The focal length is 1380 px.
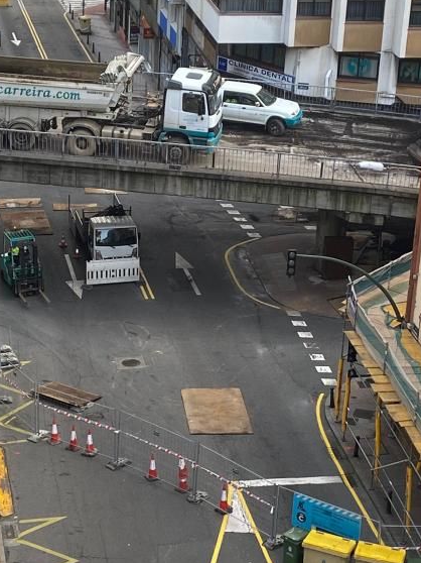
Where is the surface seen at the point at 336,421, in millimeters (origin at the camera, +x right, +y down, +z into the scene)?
(3923, 4329, 42913)

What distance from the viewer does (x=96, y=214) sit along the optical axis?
5614 centimetres

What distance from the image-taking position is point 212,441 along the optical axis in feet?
136

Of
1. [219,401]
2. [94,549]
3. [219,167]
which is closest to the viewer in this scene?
[94,549]

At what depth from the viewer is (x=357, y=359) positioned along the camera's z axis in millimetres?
41925

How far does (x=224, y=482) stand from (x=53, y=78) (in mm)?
22874

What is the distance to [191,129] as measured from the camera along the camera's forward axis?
173ft

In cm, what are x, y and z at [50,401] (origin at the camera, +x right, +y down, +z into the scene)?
(-501, 374, 4330)

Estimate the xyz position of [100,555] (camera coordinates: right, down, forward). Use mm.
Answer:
(-2779, 6890, 34846)

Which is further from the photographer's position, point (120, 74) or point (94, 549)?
point (120, 74)

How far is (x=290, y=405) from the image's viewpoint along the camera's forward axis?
4403cm

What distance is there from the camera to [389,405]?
119ft

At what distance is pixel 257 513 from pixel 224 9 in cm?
3822

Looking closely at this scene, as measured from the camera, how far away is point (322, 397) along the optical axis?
4469 cm

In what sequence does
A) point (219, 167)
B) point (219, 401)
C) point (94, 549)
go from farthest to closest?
1. point (219, 167)
2. point (219, 401)
3. point (94, 549)

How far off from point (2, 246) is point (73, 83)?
7469 millimetres

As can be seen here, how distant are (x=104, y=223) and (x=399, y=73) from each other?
81.0 ft

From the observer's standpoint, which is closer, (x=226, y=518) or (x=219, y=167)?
(x=226, y=518)

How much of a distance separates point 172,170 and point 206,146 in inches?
65.2

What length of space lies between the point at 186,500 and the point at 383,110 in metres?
30.2

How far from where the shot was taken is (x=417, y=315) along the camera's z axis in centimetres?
4020

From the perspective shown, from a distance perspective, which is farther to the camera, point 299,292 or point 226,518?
point 299,292

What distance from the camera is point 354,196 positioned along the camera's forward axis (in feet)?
168
